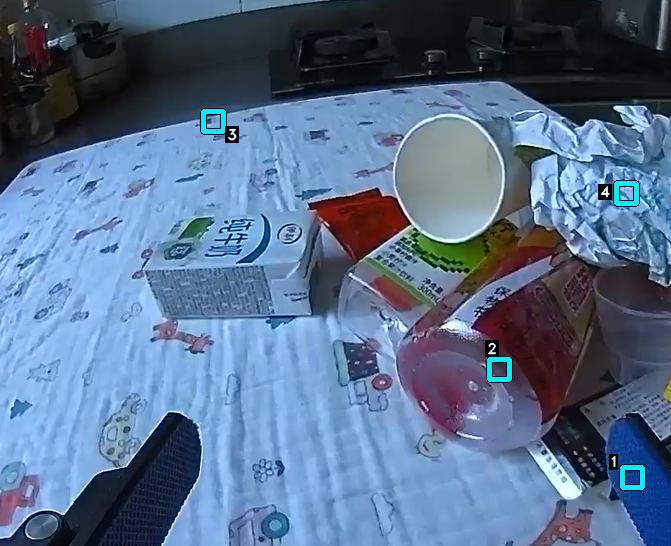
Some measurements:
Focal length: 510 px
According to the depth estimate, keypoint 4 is 19.4 cm from the camera.
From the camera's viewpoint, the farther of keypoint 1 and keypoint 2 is keypoint 2.
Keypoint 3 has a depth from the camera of 69.4 cm.
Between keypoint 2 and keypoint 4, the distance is 9.8 cm.
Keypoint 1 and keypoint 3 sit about 70.3 cm from each other.
